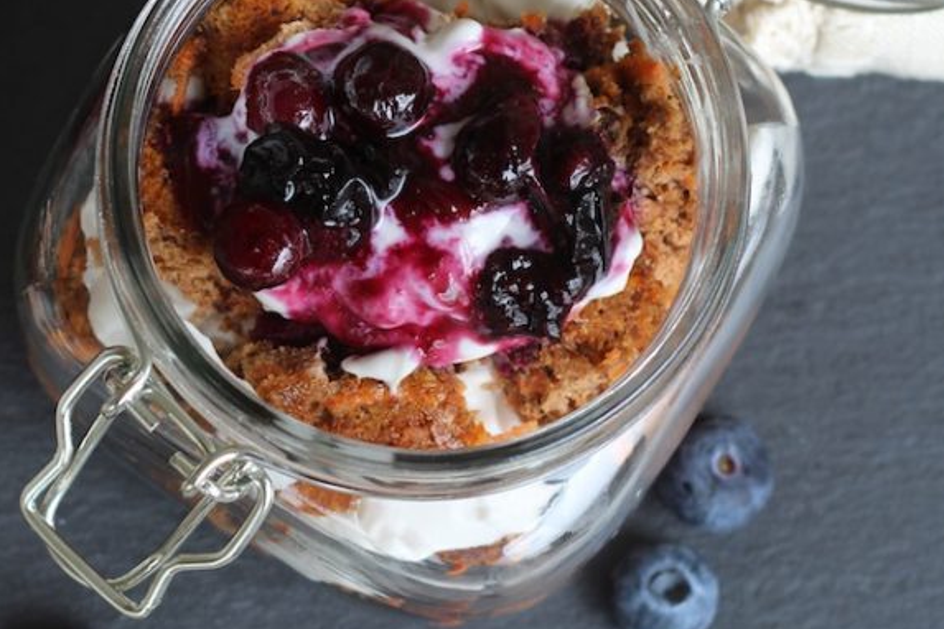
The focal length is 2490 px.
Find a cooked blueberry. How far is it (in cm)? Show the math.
Location: (310, 180)
Endpoints: (244, 150), (376, 216)
Span in pixels = sqrt((376 - 244)^2 + (216 - 150)^2) = 148 px
Physical span: about 1.7 cm
Depth = focal length * physical span / span in pixels = 2490 * 1.7 / 148 = 28.6 cm
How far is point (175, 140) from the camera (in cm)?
30.8
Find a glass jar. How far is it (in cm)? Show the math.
Location: (350, 478)
Endpoints: (60, 559), (715, 12)
Span in pixels = sqrt((715 - 60)^2 + (559 - 12)^2) = 853 px
Physical span: about 10.7 cm
Depth = focal length * physical span / span in pixels = 2490 * 10.7 / 853 = 31.2 cm
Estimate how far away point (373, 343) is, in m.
0.300
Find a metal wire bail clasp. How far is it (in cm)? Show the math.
Location: (188, 460)
Endpoints: (81, 376), (198, 568)
Span in pixels = sqrt((198 - 81)^2 + (568 - 376)^2) = 225 px
Physical span: about 2.7 cm
Depth = focal length * physical span / span in pixels = 2490 * 2.7 / 225 = 29.9 cm
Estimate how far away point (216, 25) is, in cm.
31.4
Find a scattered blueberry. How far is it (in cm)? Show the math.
Location: (717, 476)
Endpoints: (682, 519), (753, 430)
Span in pixels = sqrt((753 - 682)^2 + (519 - 430)^2) = 114 px
Physical span: about 1.7 cm
Depth = focal length * physical span / span in pixels = 2490 * 1.7 / 114 = 37.1 cm
